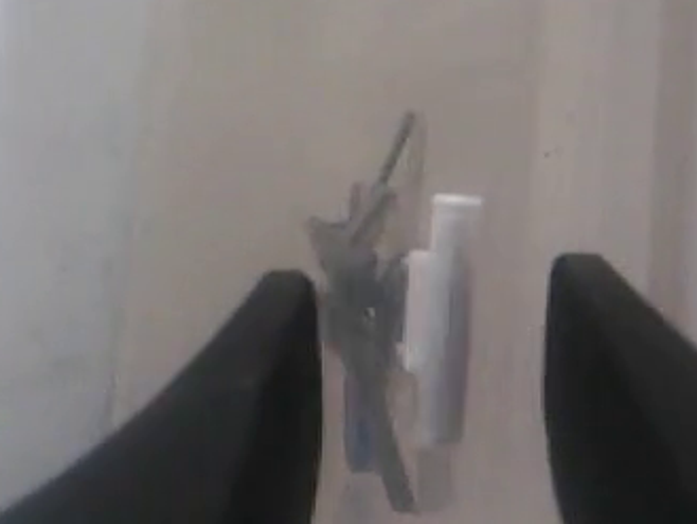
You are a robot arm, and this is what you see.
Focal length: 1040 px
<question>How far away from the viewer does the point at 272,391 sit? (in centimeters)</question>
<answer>~10.3 centimeters</answer>
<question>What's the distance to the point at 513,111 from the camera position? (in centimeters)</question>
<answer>~15.0 centimeters</answer>
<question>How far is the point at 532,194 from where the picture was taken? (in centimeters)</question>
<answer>~15.2 centimeters</answer>
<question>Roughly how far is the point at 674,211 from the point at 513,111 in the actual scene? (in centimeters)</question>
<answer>~3.0 centimeters</answer>
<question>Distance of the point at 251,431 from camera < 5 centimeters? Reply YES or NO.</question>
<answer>NO</answer>
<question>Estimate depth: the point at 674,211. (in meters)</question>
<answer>~0.157 meters</answer>
